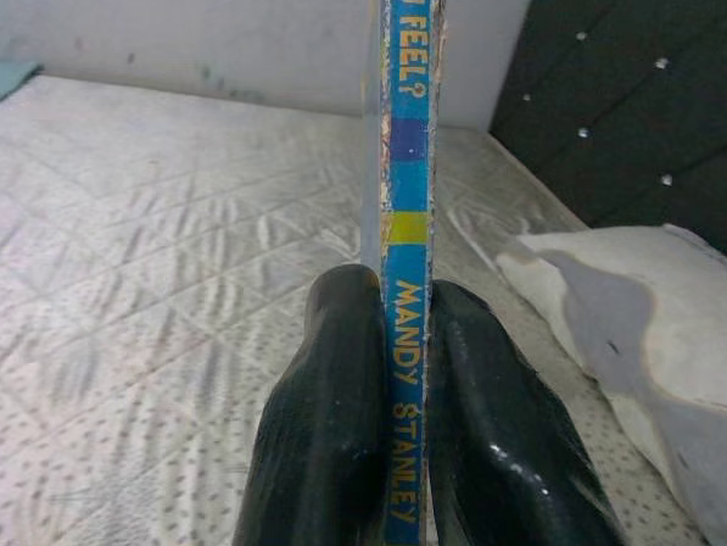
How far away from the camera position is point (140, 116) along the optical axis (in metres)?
1.129

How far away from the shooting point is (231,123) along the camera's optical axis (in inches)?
47.14

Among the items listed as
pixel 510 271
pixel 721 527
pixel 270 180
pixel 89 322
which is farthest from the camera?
pixel 270 180

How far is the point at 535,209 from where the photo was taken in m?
1.140

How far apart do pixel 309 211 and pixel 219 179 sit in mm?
190

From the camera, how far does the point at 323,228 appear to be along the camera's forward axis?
888 mm

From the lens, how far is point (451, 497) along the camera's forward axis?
0.223 feet

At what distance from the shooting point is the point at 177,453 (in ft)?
1.590

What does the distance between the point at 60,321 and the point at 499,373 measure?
651 mm

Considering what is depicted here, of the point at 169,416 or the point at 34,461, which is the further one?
the point at 169,416

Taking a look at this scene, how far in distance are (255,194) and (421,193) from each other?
891 mm

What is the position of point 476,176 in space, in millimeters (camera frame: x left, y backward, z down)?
(-283, -1228, -241)

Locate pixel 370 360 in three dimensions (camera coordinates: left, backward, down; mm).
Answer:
(-1, -70, 12)

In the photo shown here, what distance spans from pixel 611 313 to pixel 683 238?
0.246 metres

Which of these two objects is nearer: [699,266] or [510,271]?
[699,266]

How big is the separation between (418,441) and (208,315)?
0.606 meters

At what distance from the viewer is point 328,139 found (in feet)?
4.067

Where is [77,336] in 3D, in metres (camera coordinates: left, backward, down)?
(0.334, -0.579, 0.075)

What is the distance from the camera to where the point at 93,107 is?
1115 mm

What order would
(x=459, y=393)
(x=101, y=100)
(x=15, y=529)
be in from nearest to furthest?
(x=459, y=393) < (x=15, y=529) < (x=101, y=100)

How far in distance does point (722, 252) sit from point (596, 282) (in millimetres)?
303

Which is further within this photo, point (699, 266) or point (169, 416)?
point (699, 266)

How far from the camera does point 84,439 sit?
0.480 meters
